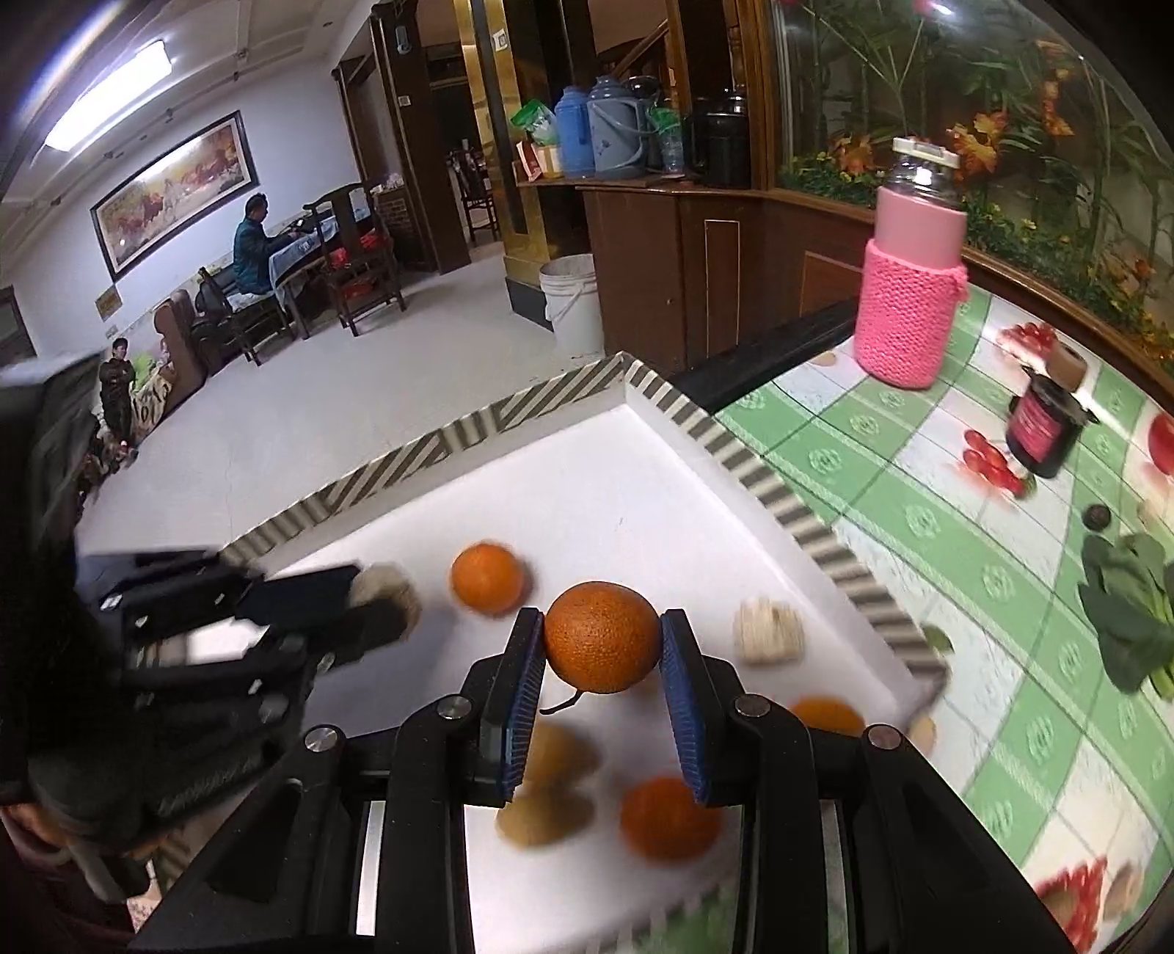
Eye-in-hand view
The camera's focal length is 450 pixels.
How wide does the hand have to open to take the brown round fruit at (601, 627)? Round it.
Just about 3 centimetres.

From this vantage point, how far off is the pink-sleeved bottle at (915, 276)? Round it.
Roughly 21 centimetres.

